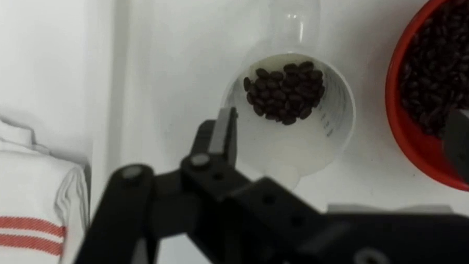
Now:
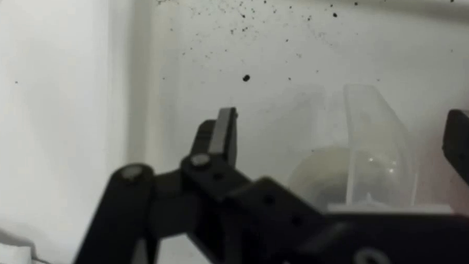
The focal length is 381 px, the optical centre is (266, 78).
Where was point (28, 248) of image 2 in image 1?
[29, 131]
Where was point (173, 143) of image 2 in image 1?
[151, 36]
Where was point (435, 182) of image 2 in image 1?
[357, 66]
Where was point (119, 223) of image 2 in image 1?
on the gripper
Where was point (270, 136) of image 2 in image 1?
[228, 29]
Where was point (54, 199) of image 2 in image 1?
[51, 87]
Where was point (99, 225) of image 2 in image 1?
on the gripper
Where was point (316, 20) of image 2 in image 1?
out of view
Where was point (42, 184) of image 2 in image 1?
[41, 74]
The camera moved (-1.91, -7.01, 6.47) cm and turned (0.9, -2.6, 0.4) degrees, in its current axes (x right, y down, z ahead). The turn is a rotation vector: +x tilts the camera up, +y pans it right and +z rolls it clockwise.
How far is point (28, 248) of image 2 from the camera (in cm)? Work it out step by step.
Same point in image 1: (29, 131)
Lens distortion: small
Without the rotation = (29, 131) rotated by (-0.9, 2.6, -0.4) degrees = (52, 137)
Parallax in y = 137 - 248 = -111 px
Pixels from centre = 137 - 78 = 59 px
Depth = (focal length * move down - pixels from centre * move ahead) / parallax = (381 * (-7.01) - 59 * 6.47) / (-111) = (-2670.81 - 381.73) / (-111) = -3052.54 / (-111) = 27.5 cm
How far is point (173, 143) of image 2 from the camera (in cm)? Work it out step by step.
Same point in image 1: (151, 36)
Lens distortion: small
Without the rotation = (151, 36) rotated by (-0.9, 2.6, -0.4) degrees = (170, 43)
Parallax in y = 43 - 143 = -100 px
Pixels from centre = 43 - 78 = -35 px
Depth = (focal length * move down - pixels from centre * move ahead) / parallax = (381 * (-7.01) - (-35) * 6.47) / (-100) = (-2670.81 - (-226.45)) / (-100) = -2444.36 / (-100) = 24.4 cm
